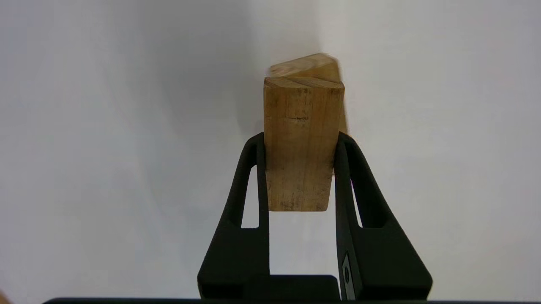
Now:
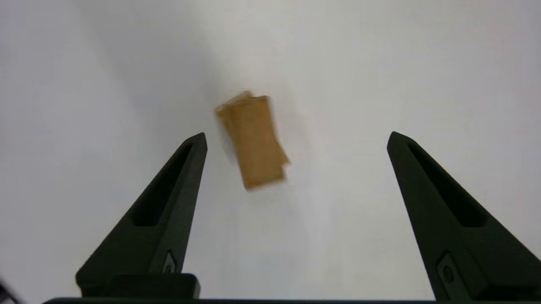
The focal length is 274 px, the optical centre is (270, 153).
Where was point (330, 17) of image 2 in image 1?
out of view
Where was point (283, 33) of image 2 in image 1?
out of view
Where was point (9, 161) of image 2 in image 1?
out of view
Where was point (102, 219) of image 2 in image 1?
[69, 164]
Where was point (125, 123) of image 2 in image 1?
[128, 46]
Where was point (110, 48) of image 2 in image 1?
out of view
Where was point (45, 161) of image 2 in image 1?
out of view
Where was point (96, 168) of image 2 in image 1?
[74, 98]
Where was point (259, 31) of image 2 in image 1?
out of view
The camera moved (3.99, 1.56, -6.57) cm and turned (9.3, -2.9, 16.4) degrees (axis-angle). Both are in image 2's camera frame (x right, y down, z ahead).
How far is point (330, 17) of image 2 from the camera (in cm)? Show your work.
In image 1: out of view, so can't triangulate
Depth ≈ 26.9 cm
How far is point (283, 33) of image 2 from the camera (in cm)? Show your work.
In image 1: out of view, so can't triangulate
Depth ≈ 26.3 cm
